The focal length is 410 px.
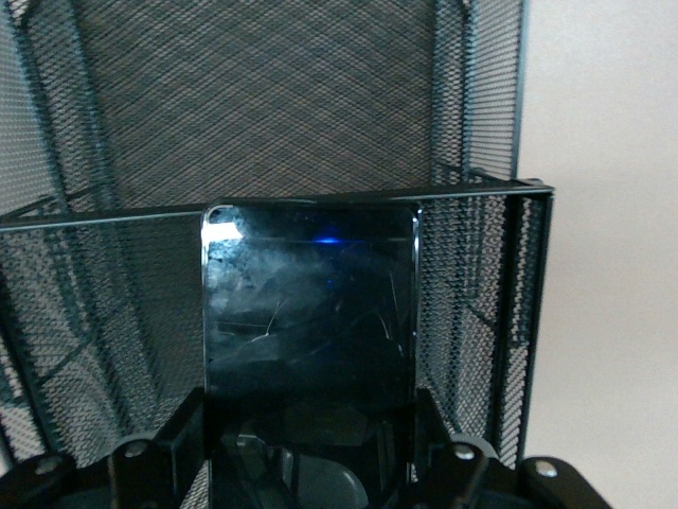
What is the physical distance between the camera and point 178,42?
26.7cm

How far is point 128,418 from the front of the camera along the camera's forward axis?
0.919 feet

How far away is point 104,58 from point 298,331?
24.1cm

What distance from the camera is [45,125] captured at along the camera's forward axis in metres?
0.221

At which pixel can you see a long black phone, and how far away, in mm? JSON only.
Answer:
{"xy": [310, 319], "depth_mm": 143}

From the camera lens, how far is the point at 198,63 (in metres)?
0.272

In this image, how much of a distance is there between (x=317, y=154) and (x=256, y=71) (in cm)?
6.9

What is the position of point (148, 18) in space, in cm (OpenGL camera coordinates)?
(-12.4, 15.3, -26.1)

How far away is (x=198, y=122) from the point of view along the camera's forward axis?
28.3 cm

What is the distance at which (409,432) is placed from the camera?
14.1 centimetres

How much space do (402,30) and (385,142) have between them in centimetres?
7.6

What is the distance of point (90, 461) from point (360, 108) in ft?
0.920

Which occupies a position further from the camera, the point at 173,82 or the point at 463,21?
the point at 173,82

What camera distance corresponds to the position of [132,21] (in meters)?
0.261

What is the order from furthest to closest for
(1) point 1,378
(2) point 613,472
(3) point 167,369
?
(2) point 613,472
(3) point 167,369
(1) point 1,378

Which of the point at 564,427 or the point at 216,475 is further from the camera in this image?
the point at 564,427

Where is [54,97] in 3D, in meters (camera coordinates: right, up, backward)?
(-0.165, 0.091, -0.233)

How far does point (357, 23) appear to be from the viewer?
278 mm
